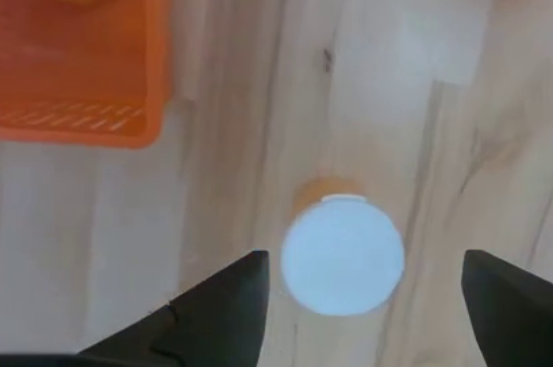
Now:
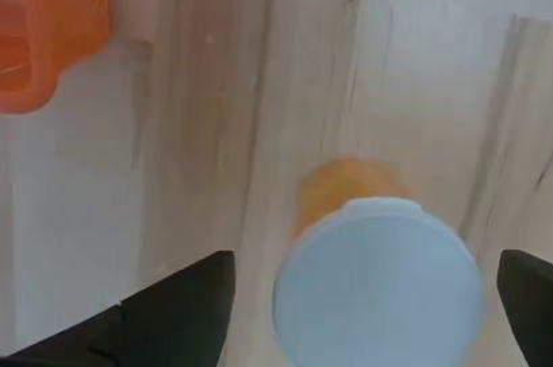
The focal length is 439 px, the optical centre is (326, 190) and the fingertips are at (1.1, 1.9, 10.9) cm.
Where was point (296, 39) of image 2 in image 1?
[291, 97]
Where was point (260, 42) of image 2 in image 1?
[266, 99]
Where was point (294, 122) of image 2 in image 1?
[289, 152]
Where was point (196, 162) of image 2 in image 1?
[222, 181]
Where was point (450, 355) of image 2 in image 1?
[385, 306]
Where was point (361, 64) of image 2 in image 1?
[335, 112]
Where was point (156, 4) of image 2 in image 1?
[199, 76]
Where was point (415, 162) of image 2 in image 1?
[373, 178]
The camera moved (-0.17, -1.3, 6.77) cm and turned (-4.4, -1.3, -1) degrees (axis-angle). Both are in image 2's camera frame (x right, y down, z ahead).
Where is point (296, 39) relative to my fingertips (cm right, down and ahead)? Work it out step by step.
Match in image 1: (291, 97)
Lens distortion: small
Without the rotation = (291, 97) rotated by (4.4, 1.3, 1) degrees = (302, 61)
Shift in y = 61 − 39 = 22 px
Pixels from centre = 61 − 190 = -129 px
Depth = (focal length × move down − pixels from centre × move ahead) ÷ shift = (439 × (-1.3) − (-129) × 6.77) ÷ 22 = (-570.7 − (-873.33)) ÷ 22 = 302.63 ÷ 22 = 13.8 cm
Right of the camera = (x − centre x) × depth ÷ focal length = (296 − 326) × 13.8 ÷ 439 = -0.9 cm
Down from the camera = (y − centre y) × depth ÷ focal length = (39 − 190) × 13.8 ÷ 439 = -4.7 cm
Offset = (right, down, depth) − fingertips = (-0.9, -4.7, 13.8) − (1.1, 1.9, 10.9) = (-2.0, -6.6, 2.9) cm
Between the fingers? no
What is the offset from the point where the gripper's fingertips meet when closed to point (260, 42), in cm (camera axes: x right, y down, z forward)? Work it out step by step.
Match in image 1: (266, 99)
Lens distortion: small, but the shift is too small to rely on once the turn is undone
Estimated depth ≈ 13.9 cm
Right of the camera = (x − centre x) × depth ÷ focal length = (260 − 326) × 13.9 ÷ 439 = -2.1 cm
Down from the camera = (y − centre y) × depth ÷ focal length = (42 − 190) × 13.9 ÷ 439 = -4.7 cm
Offset = (right, down, depth) − fingertips = (-2.1, -4.7, 13.9) − (1.1, 1.9, 10.9) = (-3.2, -6.6, 3.0) cm
Between the fingers? no
